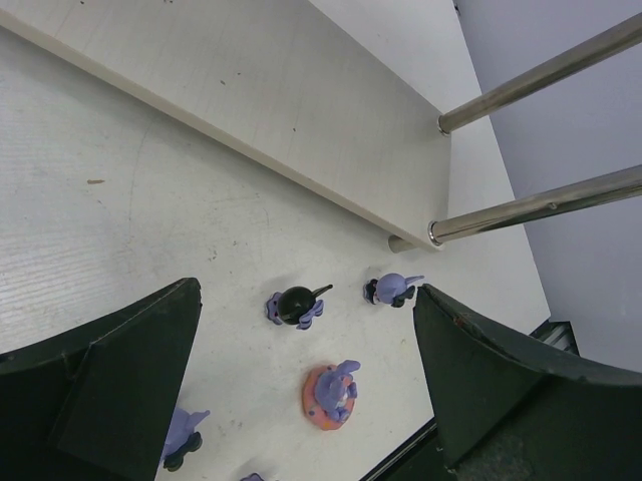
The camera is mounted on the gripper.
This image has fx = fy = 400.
How much more forward travel do the fingers need to be level with the purple rabbit seen at (335, 386)?
Answer: About 4.3 centimetres.
In which direction and by how much should the end effector translate sideways to align with the purple rabbit seen at (335, 386)?
Answer: Right 1.9 centimetres.
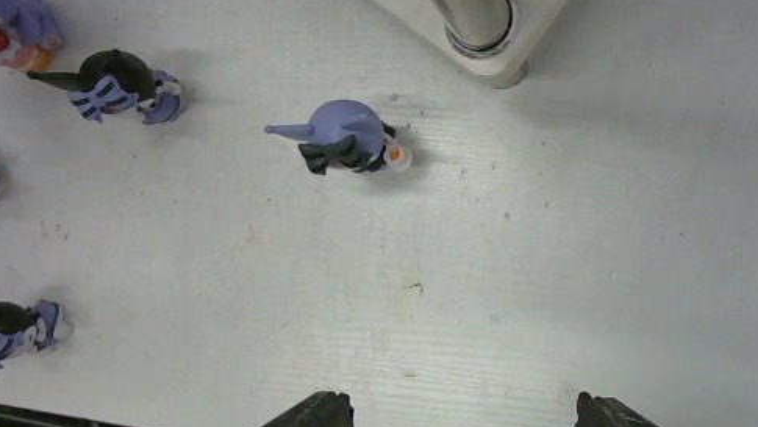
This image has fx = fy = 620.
How much more forward travel do the fingers need to be level with the purple rabbit seen at (344, 135)?
Answer: About 15.4 centimetres.
In which direction and by how much should the end effector translate sideways to align with the purple rabbit seen at (344, 135)?
Answer: Left 5.1 centimetres.
